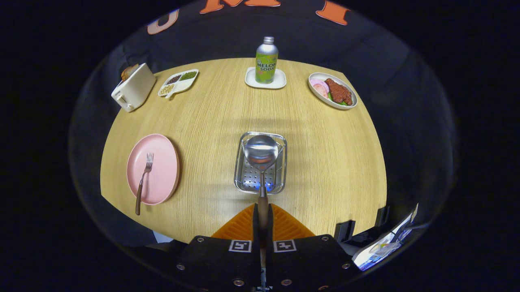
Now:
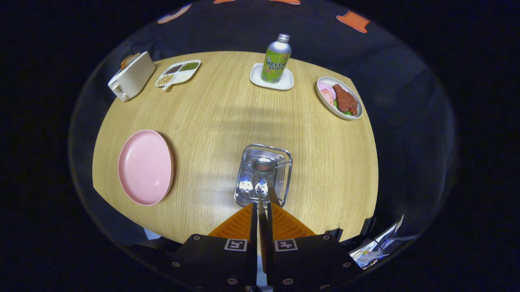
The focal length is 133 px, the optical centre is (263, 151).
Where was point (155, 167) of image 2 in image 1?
[162, 168]
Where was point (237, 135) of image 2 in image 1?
[237, 132]
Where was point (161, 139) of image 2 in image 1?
[167, 141]
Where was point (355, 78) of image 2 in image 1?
[347, 72]
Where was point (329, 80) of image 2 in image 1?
[320, 75]
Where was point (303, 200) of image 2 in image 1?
[308, 191]
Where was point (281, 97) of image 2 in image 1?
[276, 95]
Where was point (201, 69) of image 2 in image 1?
[199, 77]
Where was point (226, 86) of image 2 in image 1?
[223, 90]
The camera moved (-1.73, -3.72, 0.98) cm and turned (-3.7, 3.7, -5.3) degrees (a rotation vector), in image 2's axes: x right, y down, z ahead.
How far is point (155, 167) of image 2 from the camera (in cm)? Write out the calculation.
In image 1: (162, 168)
Lens distortion: too large to triangulate
Depth by eye ≈ 24.3 cm
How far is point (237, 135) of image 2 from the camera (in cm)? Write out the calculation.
In image 1: (237, 132)
Lens distortion: small
Corrected for the turn = (237, 132) rotated by (3.7, -3.7, 5.3) degrees = (230, 120)
Disparity in y = 120 - 135 = -15 px
Pixels from centre = 120 - 151 = -31 px
Depth = (focal length · move down - pixels from centre · move ahead) / disparity = (133 · (-3.72) - (-31) · 0.98) / (-15) = (-494.76 - (-30.38)) / (-15) = -464.38 / (-15) = 31.0 cm
